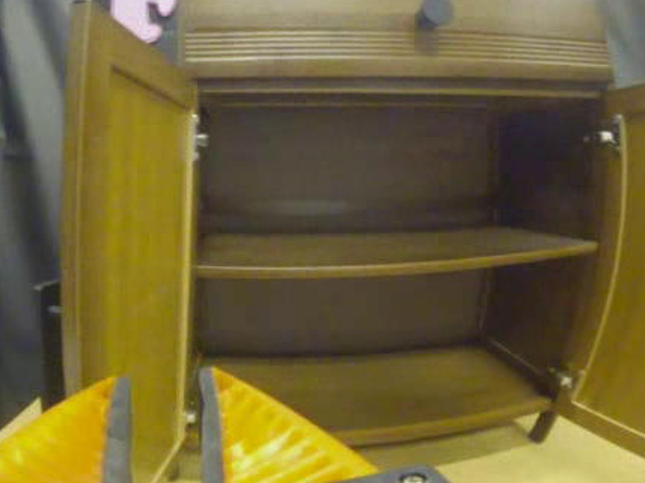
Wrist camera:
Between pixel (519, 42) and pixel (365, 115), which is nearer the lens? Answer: Pixel (519, 42)
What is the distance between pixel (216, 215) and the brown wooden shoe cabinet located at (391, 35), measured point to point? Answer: Approximately 0.454 metres
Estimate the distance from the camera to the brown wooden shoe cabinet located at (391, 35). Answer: Approximately 0.468 metres
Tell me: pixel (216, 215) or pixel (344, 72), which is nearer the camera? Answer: Pixel (344, 72)
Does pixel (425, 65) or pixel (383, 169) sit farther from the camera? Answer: Pixel (383, 169)
